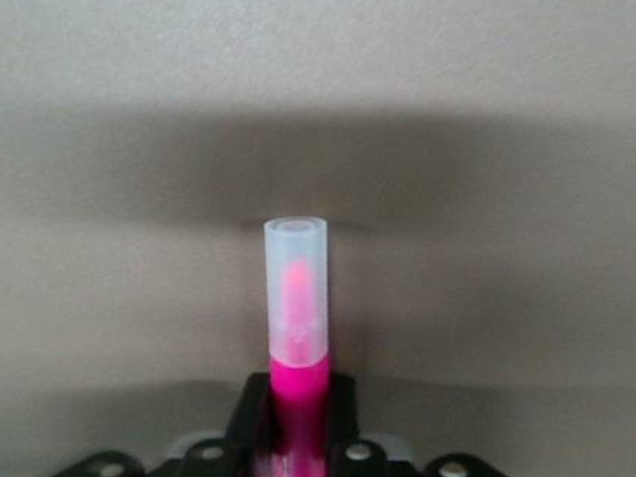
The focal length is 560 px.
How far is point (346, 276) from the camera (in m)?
0.146
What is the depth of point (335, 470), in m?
0.112
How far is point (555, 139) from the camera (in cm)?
13.9
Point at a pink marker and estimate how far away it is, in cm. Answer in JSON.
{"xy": [294, 239], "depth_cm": 13.4}
